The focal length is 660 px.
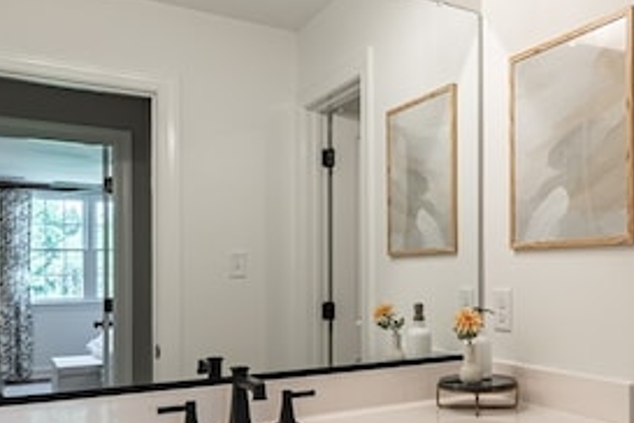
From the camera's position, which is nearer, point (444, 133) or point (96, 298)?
point (96, 298)

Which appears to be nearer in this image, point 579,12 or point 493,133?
point 579,12

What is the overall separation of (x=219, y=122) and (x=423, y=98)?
2.07ft

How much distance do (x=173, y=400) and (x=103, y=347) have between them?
0.19m

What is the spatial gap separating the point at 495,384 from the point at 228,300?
73 centimetres

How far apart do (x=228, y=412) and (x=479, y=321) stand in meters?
0.70

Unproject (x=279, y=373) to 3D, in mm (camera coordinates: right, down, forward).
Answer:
(-86, 419, 1705)

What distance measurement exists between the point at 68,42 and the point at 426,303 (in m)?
1.11

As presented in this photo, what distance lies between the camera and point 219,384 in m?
1.62

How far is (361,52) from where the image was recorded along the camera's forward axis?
6.37 feet

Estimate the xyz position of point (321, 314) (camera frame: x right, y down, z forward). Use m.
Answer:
(0.02, 0.29, 1.84)

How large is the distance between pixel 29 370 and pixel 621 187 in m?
1.37

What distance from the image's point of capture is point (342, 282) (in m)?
1.89

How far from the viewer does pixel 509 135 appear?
187cm

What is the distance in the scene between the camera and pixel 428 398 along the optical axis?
185cm

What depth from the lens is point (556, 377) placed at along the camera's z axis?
1.62 metres

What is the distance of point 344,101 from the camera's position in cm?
196

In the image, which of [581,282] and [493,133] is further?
[493,133]

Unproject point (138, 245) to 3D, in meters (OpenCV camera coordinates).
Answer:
(-0.41, 0.09, 1.70)

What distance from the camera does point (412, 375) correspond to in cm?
185

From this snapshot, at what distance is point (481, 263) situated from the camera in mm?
1961
